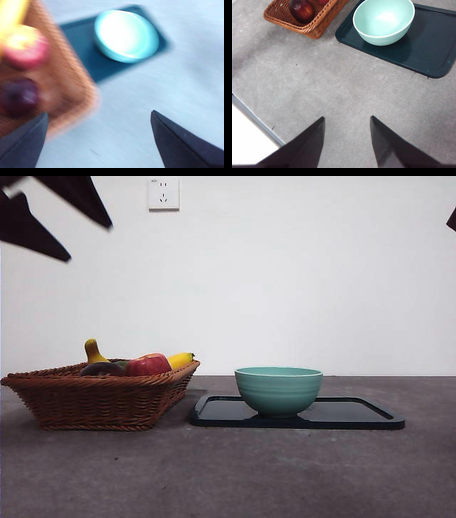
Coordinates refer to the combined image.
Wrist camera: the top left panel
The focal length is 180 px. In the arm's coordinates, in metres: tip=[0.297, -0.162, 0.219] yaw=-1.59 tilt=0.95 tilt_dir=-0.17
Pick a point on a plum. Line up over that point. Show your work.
Plum: pixel (19, 96)
Spot straight below the gripper: (74, 158)
Gap right in the image ~ -0.085 m
Gap up in the image ~ 0.061 m
Image right, in the arm's axes = (cos(yaw), sin(yaw)) = (cos(-1.59), sin(-1.59)) = (-0.019, -1.000)
Image up, in the arm's axes = (-sin(yaw), cos(yaw)) = (1.000, -0.019)
Move = gap right * image right + gap up * image up = -0.085 * (-0.019, -1.000) + 0.061 * (1.000, -0.019) = (0.063, 0.084) m
New position = tip + move = (0.297, -0.162) + (0.063, 0.084) = (0.360, -0.078) m
Distance to move = sqrt(0.063**2 + 0.084**2) = 0.105 m
Lined up to begin with (within 0.02 m)? 0.105 >= 0.02, so no
